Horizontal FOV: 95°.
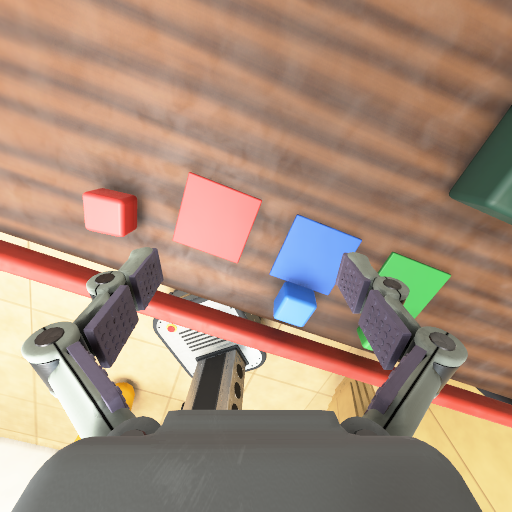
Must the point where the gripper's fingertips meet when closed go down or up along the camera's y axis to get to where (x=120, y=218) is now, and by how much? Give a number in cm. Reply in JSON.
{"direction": "up", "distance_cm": 5.2}

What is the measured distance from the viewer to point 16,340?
55.96 inches

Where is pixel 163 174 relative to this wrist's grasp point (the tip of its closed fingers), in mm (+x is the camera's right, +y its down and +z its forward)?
(-116, -111, 160)

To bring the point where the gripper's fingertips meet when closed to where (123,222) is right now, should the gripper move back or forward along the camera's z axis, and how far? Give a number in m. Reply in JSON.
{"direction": "forward", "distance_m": 0.149}

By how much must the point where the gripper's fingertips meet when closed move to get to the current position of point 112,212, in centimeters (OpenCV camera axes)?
(-17.1, -5.8, 14.2)

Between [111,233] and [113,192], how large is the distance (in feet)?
0.173

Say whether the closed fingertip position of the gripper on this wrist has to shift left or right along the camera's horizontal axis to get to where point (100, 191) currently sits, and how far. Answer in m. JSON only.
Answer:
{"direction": "left", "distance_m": 0.190}

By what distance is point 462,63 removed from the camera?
24.4 centimetres

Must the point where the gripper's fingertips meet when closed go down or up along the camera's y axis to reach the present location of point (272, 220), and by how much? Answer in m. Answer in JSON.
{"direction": "up", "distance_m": 0.055}

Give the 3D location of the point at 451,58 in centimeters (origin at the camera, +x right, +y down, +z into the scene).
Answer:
(20.4, -20.6, 24.3)

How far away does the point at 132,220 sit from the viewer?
12.15 inches

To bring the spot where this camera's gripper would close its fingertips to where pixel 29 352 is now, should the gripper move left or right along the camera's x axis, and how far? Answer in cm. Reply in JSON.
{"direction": "left", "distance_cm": 6.7}

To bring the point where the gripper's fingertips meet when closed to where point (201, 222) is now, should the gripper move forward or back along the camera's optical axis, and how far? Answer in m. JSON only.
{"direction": "forward", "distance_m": 0.179}

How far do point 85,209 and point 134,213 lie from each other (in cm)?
5.3

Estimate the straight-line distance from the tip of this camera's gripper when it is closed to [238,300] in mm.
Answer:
248

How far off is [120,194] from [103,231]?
0.051 metres

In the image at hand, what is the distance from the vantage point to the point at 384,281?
0.358ft

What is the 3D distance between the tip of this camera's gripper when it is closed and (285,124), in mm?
211

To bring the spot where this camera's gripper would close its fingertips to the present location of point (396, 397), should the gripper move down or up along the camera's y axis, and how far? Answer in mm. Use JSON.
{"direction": "down", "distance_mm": 34}

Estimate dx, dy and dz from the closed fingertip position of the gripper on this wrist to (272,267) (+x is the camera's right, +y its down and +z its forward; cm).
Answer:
(2.8, 1.2, 20.6)
